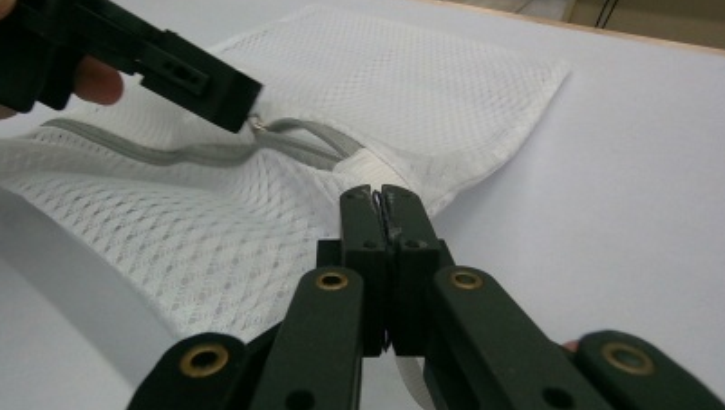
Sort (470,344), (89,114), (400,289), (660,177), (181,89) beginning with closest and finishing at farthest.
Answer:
1. (470,344)
2. (400,289)
3. (181,89)
4. (660,177)
5. (89,114)

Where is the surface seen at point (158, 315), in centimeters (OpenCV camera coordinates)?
(-8.2, 4.4, 15.4)

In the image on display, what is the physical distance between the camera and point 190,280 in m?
0.160

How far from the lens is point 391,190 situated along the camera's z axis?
0.111 metres

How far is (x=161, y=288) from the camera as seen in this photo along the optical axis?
158mm

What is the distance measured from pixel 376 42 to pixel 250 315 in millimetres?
310

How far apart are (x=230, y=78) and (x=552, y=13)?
8.193ft

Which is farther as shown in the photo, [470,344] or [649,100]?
[649,100]

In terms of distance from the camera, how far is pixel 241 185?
211 millimetres

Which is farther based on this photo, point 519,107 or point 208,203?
point 519,107

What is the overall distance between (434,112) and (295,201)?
0.137 metres

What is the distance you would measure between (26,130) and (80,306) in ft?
0.617

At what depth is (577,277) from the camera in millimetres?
175

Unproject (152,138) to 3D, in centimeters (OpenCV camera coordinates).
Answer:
(-13.5, -4.3, 24.9)

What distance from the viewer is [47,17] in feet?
0.389

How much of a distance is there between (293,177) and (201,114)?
2.23 inches

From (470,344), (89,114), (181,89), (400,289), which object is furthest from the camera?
(89,114)

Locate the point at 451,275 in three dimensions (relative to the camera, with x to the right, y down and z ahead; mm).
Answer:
(17, 13, 74)

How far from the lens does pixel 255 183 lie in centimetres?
20.7

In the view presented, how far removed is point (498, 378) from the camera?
5.1cm

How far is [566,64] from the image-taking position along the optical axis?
1.094 ft

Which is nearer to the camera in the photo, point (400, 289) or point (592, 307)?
point (400, 289)

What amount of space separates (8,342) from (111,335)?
42 millimetres
